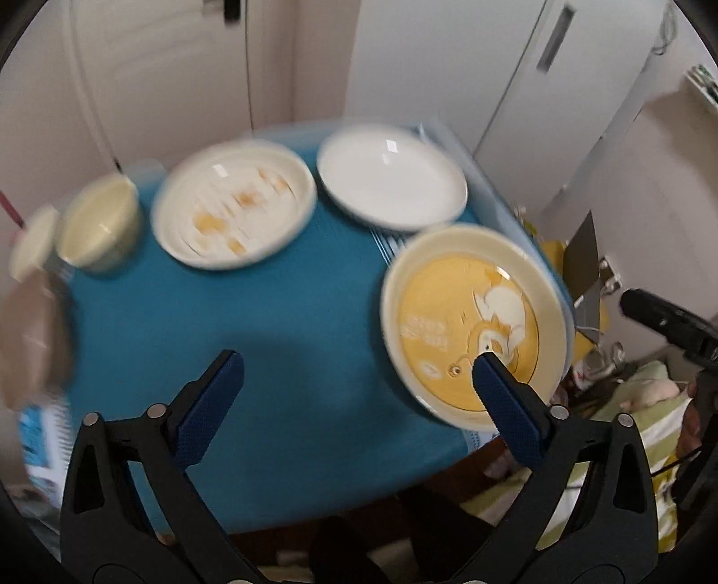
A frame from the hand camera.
(1) Is pixel (447,298) nearer to the point the photo was taken from than the blue cloth-covered table at (251,323)? True or false?
Solution: false
(2) Is pixel (289,64) nearer to the point the photo was taken from than the plain white plate at (390,177)? True or false?
Solution: false
(3) Is pixel (147,278) nearer to the point the photo was taken from than pixel (479,379)? True or false?
Solution: false
(4) Is pixel (255,395) nearer to the point the photo was taken from than pixel (470,349)? True or false?
Solution: true
(5) Where along the depth axis is pixel (451,461), counting from the camera?
Solution: 7.5 inches
